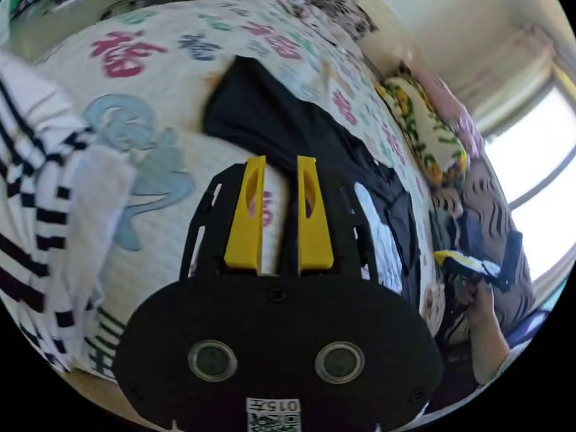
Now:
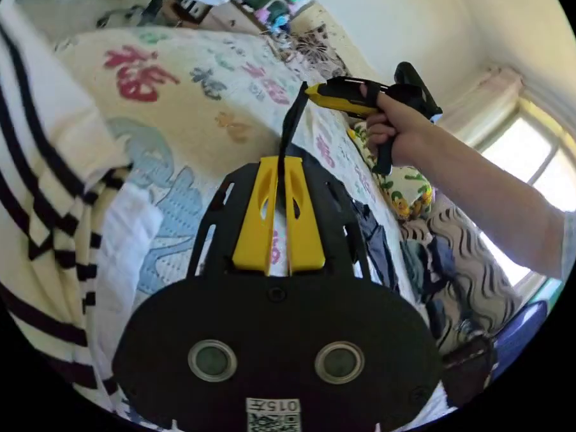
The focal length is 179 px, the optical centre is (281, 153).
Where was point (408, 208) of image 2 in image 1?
[441, 175]
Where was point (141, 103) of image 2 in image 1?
[126, 78]
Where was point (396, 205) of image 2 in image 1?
[428, 170]
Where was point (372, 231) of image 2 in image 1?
[395, 197]
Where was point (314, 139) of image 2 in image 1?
[329, 94]
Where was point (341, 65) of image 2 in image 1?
[364, 17]
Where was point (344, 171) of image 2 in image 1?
[368, 129]
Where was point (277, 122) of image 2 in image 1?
[283, 77]
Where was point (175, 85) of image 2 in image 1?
[162, 55]
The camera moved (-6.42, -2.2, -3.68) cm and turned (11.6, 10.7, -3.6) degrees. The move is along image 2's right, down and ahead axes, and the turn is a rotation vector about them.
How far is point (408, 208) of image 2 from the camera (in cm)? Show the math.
Match in image 1: (441, 175)
Lens distortion: too large to triangulate
Depth: about 129.4 cm
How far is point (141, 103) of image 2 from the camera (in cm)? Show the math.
Match in image 1: (126, 78)
Lens distortion: too large to triangulate
Depth: about 22.0 cm
